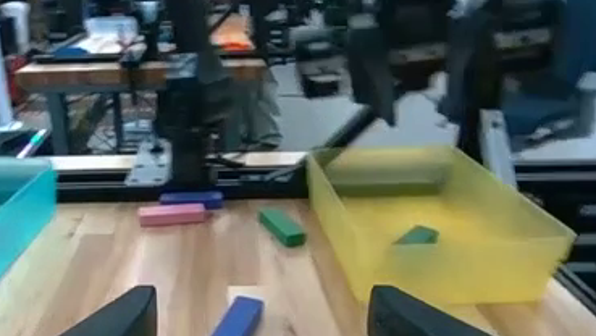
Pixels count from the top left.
the point at (456, 328) z-depth ... 87 millimetres
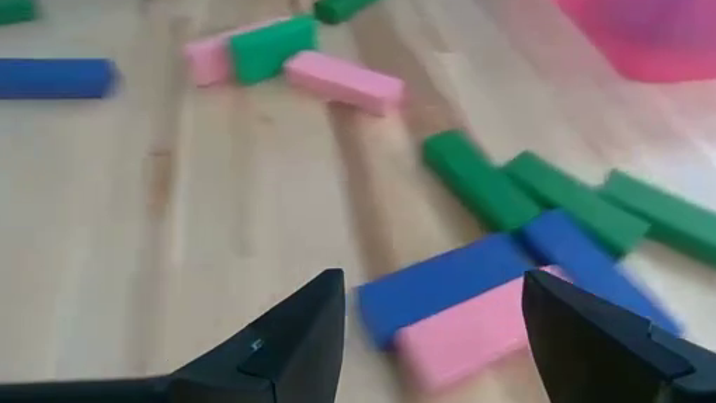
the point at (194, 48) z-depth ... 304 millimetres
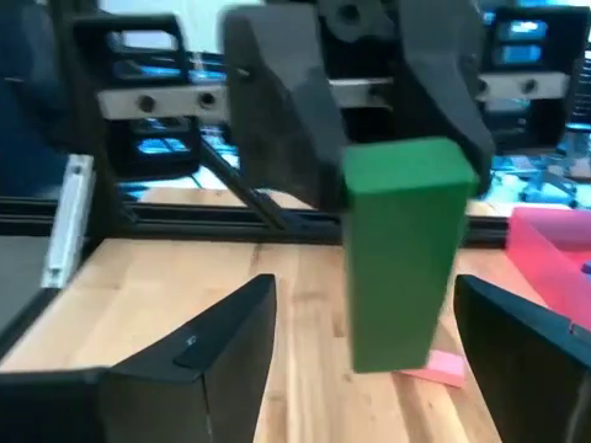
the point at (331, 67) z-depth ... 143 millimetres
